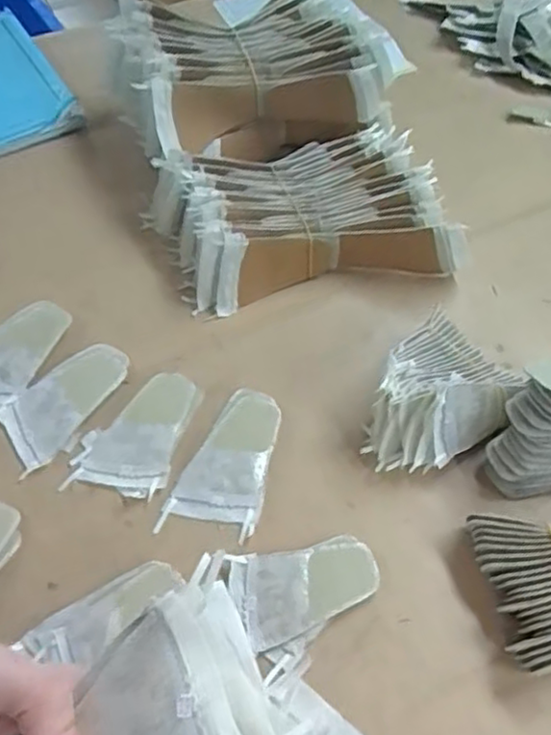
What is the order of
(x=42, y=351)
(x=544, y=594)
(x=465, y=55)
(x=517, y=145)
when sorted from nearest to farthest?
(x=544, y=594)
(x=42, y=351)
(x=517, y=145)
(x=465, y=55)

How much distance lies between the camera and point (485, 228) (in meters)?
0.59

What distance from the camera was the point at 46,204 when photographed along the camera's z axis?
60.5cm

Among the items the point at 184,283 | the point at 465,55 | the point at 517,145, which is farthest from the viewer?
the point at 465,55

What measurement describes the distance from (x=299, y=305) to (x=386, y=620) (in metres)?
0.25

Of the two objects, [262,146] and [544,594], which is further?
[262,146]

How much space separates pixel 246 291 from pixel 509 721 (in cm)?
34.4

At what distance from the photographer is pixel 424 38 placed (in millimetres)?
751

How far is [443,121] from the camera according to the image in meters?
0.69

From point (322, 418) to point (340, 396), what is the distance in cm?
2.3

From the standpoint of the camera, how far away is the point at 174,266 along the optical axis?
1.858ft

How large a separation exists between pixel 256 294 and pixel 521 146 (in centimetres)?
31.6

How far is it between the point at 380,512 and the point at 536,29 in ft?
1.79

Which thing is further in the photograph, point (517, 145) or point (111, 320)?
point (517, 145)

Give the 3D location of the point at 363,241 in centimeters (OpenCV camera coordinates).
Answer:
(7.1, -10.2, 55.3)

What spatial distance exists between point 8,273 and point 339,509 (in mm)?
333

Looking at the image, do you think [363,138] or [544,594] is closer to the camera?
[544,594]

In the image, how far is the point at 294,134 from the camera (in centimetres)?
60.4

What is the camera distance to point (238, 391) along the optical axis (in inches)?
19.54

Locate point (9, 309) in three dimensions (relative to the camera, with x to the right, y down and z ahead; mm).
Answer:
(-211, -46, 540)

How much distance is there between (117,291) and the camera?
0.56m

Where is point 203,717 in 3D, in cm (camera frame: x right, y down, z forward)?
(-2.5, 12.0, 23.2)

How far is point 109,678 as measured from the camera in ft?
0.80
